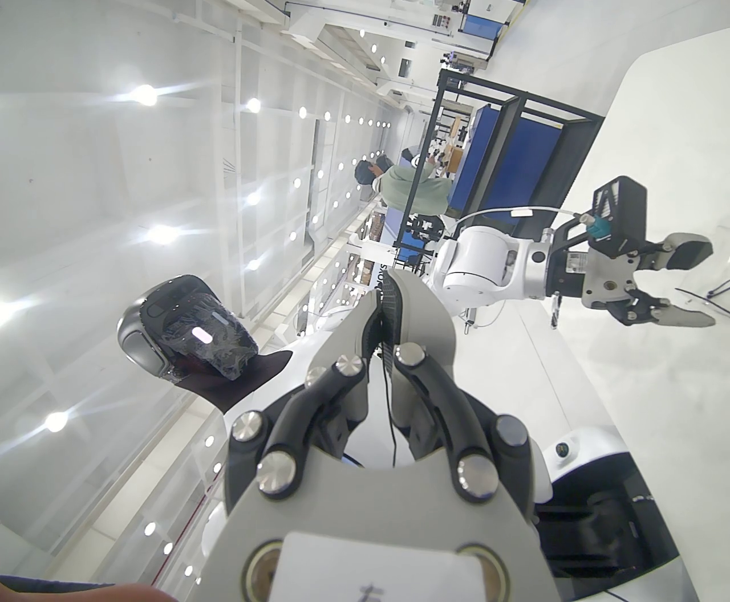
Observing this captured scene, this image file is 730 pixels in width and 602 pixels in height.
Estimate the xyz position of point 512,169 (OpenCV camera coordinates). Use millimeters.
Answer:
(853, -718, 1590)

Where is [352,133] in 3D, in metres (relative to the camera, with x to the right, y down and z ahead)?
(-0.400, -4.104, 7.051)

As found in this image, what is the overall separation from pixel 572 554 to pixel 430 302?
1.053 m

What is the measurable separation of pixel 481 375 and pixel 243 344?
216.0 centimetres

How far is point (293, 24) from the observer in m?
4.170

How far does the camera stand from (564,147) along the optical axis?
1.362 metres

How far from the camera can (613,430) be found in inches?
28.83

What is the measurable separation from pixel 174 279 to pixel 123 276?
3621mm

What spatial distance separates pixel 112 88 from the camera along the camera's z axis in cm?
247.6

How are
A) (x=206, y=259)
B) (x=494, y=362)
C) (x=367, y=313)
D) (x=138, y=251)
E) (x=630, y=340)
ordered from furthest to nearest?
(x=206, y=259)
(x=138, y=251)
(x=494, y=362)
(x=630, y=340)
(x=367, y=313)

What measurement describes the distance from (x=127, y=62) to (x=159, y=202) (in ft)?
4.831

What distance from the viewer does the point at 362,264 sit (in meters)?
6.773

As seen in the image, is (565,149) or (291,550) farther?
(565,149)

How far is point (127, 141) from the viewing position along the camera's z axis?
2760 mm

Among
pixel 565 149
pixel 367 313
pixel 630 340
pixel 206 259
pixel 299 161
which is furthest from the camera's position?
pixel 299 161

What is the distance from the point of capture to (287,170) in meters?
5.347

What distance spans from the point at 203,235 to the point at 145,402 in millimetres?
2497

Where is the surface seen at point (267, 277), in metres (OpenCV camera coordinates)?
(-2.093, -0.268, 5.666)

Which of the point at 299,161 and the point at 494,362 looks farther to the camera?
the point at 299,161

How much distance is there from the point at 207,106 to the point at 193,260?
82.67 inches

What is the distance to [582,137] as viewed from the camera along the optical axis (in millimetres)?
1225

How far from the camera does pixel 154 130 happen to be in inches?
116.99

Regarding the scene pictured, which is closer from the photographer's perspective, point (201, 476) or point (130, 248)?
point (130, 248)
